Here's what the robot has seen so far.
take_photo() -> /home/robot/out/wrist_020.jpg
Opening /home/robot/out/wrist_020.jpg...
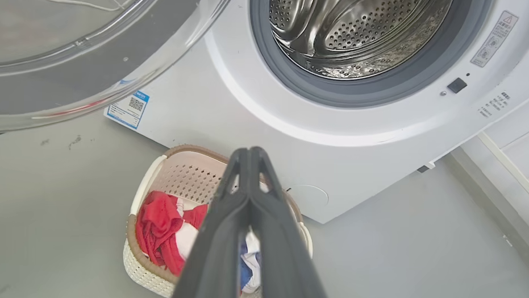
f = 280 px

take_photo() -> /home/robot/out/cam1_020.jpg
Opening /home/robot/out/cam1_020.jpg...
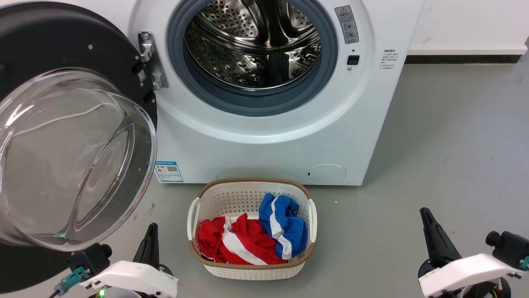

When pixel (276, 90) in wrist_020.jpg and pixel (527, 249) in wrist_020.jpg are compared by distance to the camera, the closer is pixel (276, 90) in wrist_020.jpg.
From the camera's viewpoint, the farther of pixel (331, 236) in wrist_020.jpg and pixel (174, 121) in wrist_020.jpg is pixel (331, 236) in wrist_020.jpg.
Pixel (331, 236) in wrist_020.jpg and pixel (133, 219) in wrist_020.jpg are 57.7 centimetres apart.
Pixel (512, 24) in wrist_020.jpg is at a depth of 38.5 centimetres.
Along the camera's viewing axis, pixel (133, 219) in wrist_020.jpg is 37.9 centimetres out.
